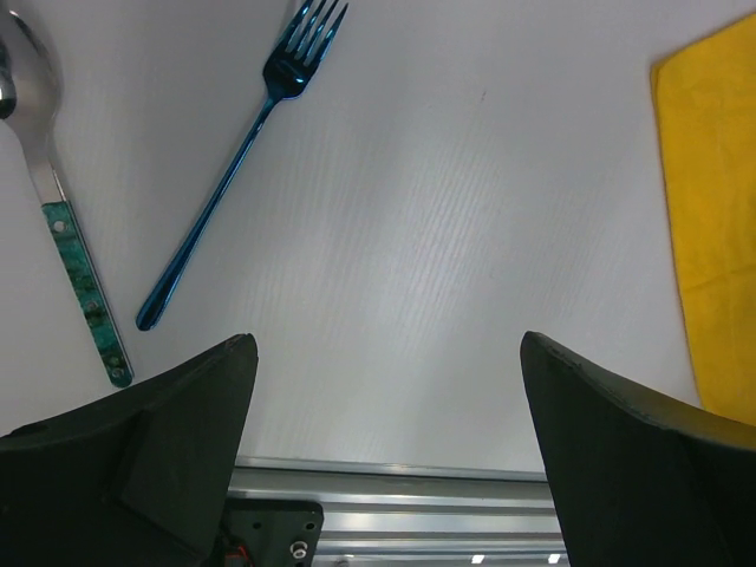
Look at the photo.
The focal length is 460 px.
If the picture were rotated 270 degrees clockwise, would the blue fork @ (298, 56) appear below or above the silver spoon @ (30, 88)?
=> Above.
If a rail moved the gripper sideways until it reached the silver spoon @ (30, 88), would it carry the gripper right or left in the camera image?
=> Left.
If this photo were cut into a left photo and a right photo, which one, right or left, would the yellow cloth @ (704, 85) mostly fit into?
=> Right.
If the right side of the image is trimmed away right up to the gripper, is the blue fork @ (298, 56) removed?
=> No.
